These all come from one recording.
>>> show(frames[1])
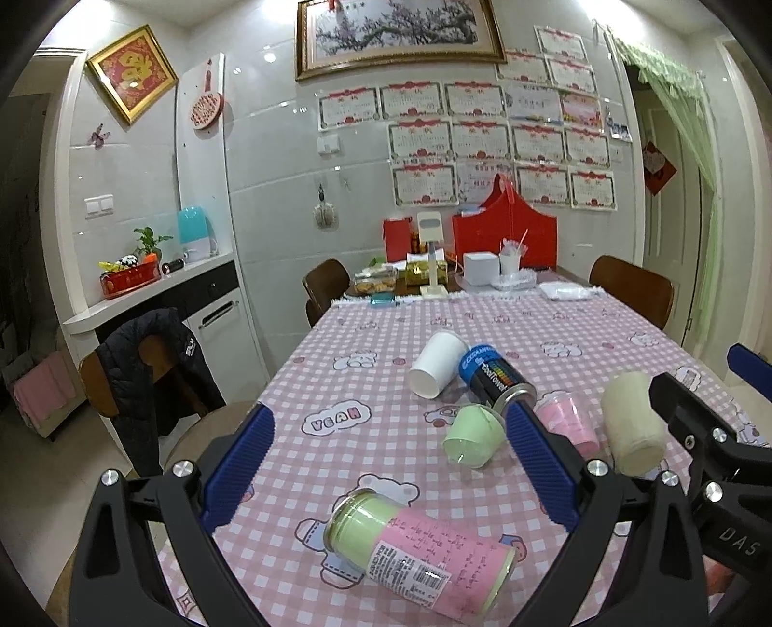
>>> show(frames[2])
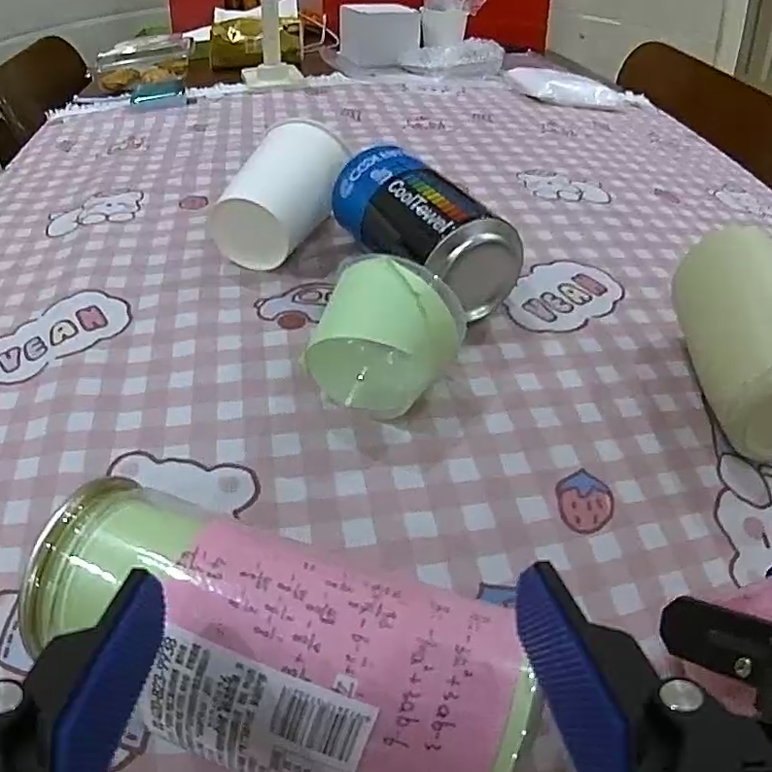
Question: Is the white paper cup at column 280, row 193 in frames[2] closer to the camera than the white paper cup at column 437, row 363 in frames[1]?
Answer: Yes.

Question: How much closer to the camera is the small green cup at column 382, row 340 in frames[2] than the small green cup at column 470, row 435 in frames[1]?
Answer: 1.4 inches.

